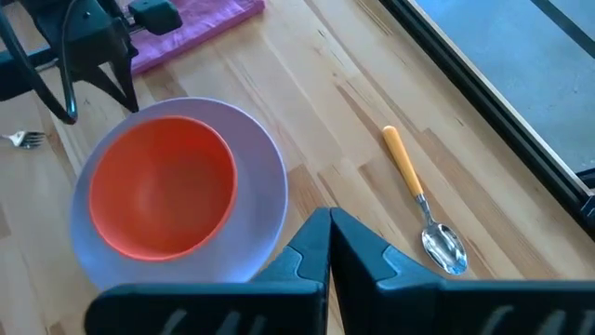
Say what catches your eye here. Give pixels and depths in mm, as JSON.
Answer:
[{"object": "yellow-handled spoon", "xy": [419, 202], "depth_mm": 373}]

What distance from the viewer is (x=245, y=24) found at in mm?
455

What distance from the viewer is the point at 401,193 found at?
379 millimetres

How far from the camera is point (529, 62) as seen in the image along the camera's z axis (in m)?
1.408

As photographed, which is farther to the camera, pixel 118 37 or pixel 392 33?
pixel 392 33

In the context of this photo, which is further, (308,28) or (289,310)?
(308,28)

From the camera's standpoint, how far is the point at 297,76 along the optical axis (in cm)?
42.8

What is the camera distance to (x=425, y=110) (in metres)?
0.410

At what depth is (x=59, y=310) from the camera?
0.347 m

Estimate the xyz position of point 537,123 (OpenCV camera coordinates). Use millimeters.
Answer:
(1041, -195, 1318)

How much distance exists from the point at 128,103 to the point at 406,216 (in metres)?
0.365

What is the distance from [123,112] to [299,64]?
0.257 m

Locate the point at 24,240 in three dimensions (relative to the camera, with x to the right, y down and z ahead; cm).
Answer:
(-34.5, 9.1, 37.0)

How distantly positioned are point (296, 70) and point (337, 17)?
0.111m

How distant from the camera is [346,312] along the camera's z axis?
0.266 ft

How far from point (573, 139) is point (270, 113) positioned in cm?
150.7

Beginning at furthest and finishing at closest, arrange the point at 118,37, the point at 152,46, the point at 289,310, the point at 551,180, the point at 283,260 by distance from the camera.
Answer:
1. the point at 152,46
2. the point at 551,180
3. the point at 118,37
4. the point at 283,260
5. the point at 289,310

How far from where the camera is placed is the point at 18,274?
359 millimetres
